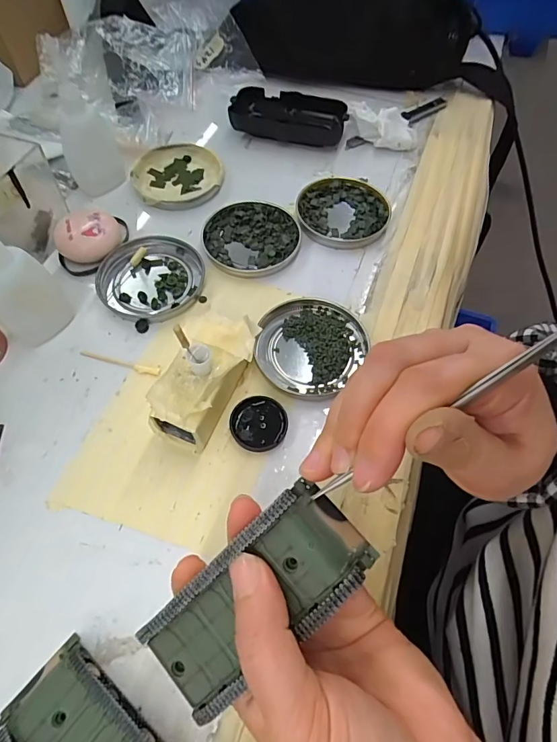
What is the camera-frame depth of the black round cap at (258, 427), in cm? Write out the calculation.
Edges: (229, 424), (288, 424)
Actual size across the line of sight ≈ 3.8 cm
Size in pixels = 288 − 229 = 59 px
Focal length ≈ 430 px
Depth = focal length × actual size / size in pixels = 430 × 3.8 / 59 = 27.7 cm
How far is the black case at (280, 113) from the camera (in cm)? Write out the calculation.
Edges: (227, 108), (344, 125)
Actual size across the line of sight ≈ 11.6 cm
Size in pixels = √((344 − 227)² + (125 − 108)²) = 118 px
Depth = focal length × actual size / size in pixels = 430 × 11.6 / 118 = 42.3 cm
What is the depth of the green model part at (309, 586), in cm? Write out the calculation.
Edges: (172, 680), (346, 517)
Actual size across the line of sight ≈ 9.4 cm
Size in pixels = √((346 − 172)² + (680 − 517)²) = 238 px
Depth = focal length × actual size / size in pixels = 430 × 9.4 / 238 = 17.0 cm
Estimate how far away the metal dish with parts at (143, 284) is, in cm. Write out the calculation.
Edges: (95, 279), (204, 279)
Actual size across the line of sight ≈ 8.4 cm
Size in pixels = 204 − 95 = 109 px
Depth = focal length × actual size / size in pixels = 430 × 8.4 / 109 = 33.1 cm
